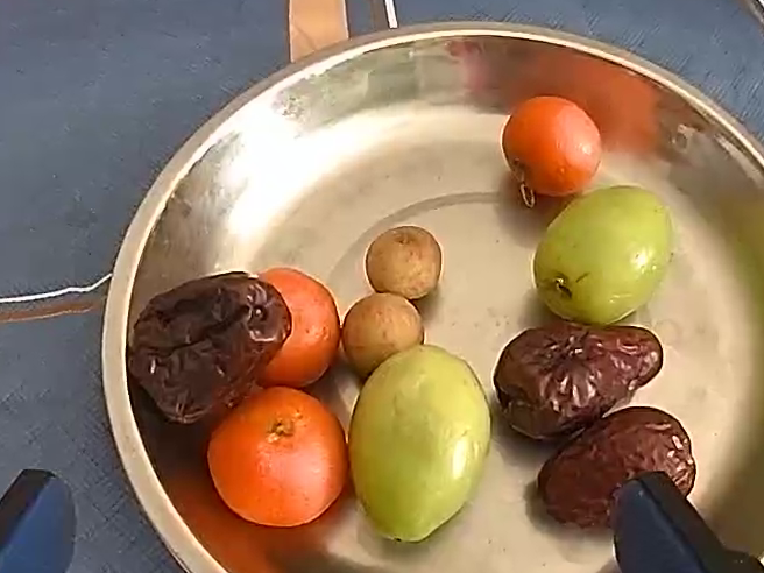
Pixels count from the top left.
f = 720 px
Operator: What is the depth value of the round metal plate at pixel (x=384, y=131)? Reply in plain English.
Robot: The range from the camera to the round metal plate at pixel (x=384, y=131) is 10.8 in.
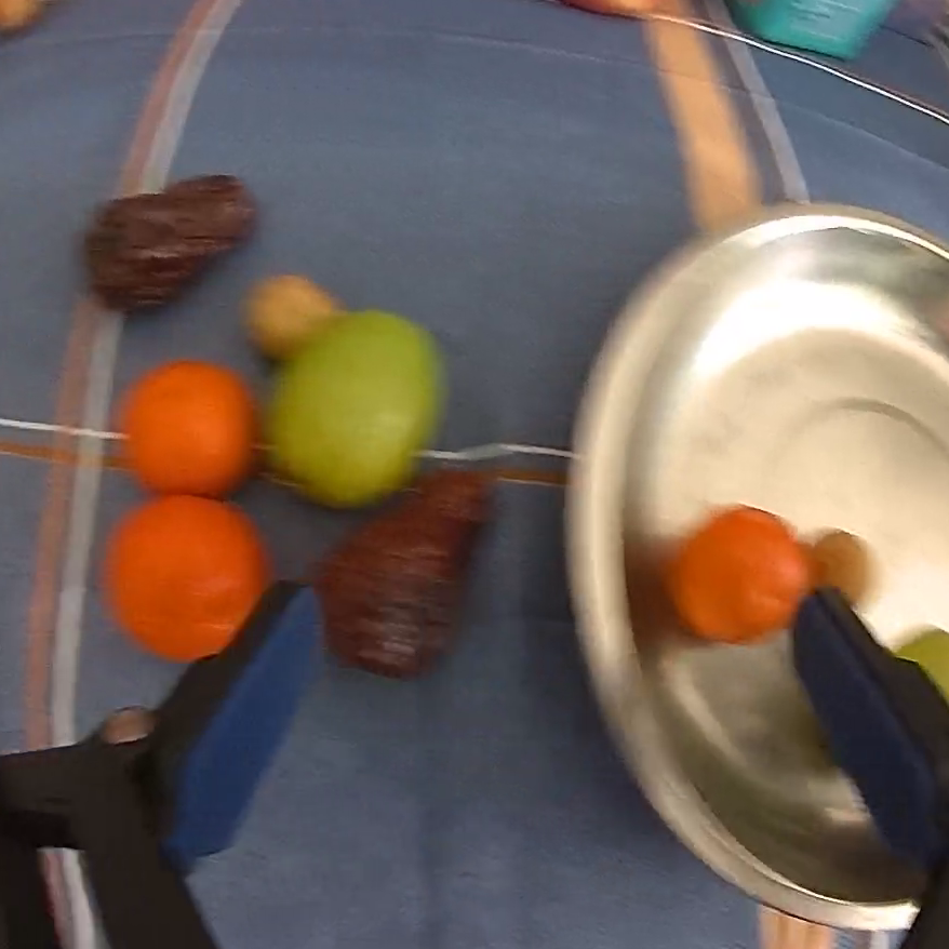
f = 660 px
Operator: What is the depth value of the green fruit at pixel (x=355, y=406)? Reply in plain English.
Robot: The range from the camera to the green fruit at pixel (x=355, y=406) is 5.8 in.
